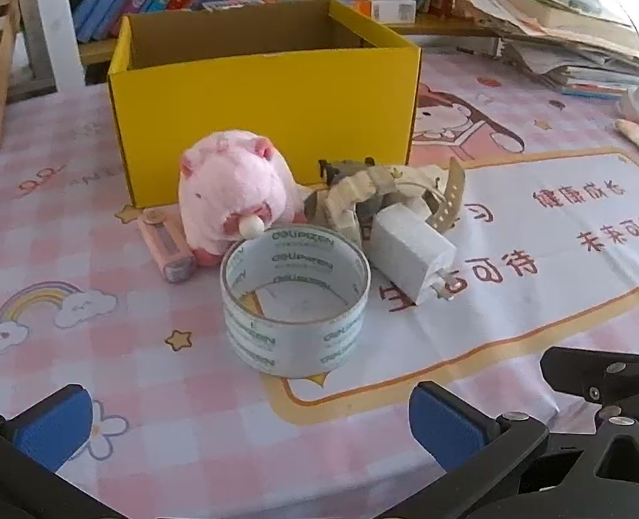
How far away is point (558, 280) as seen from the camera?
336 mm

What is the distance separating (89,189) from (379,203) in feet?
0.844

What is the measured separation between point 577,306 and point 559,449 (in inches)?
10.56

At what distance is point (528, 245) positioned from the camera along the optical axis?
14.40 inches

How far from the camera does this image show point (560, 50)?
62.2cm

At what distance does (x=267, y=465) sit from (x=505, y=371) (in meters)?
0.149

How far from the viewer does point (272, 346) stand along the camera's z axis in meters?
0.248

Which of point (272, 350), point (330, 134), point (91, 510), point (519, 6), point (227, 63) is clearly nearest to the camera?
point (91, 510)

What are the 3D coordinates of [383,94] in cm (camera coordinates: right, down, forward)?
(5.3, -13.0, 37.0)

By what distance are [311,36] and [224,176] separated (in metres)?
0.348

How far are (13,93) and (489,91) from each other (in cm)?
69.5

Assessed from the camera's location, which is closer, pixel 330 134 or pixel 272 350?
pixel 272 350

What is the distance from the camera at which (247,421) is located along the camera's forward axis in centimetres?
24.1

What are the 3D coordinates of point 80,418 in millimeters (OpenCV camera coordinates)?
(-68, 46, 122)

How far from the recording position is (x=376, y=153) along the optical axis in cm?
40.7

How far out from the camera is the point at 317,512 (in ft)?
0.694

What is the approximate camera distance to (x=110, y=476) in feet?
0.683

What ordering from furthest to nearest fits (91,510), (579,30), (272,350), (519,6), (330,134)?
1. (519,6)
2. (579,30)
3. (330,134)
4. (272,350)
5. (91,510)

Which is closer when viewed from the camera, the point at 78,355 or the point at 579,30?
the point at 78,355

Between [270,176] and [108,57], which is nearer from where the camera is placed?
[270,176]

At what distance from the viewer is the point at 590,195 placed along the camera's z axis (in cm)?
43.3

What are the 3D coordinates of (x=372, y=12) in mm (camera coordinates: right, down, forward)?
(92, -384, 691)

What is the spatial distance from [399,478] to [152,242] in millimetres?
218
